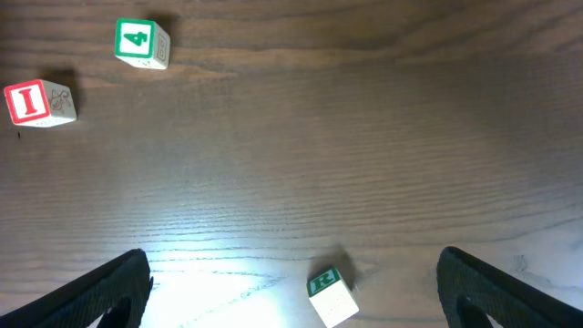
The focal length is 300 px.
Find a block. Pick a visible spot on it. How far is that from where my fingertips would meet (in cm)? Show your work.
Where the fingertips would meet: at (288, 271), depth ≈ 9.5 cm
Block: at (39, 99), depth ≈ 22.5 cm
Forward = object depth - fingertip depth = 22.5 - 9.5 = 13.0 cm
Right of the fingertips ≈ -19.1 cm
Down from the fingertips ≈ -8.3 cm
Total distance = √(forward² + right² + down²) = √(13.0² + (-19.1)² + (-8.3)²) = 24.5 cm
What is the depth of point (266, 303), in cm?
26.5
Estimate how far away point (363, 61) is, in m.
0.26
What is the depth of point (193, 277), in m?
0.26
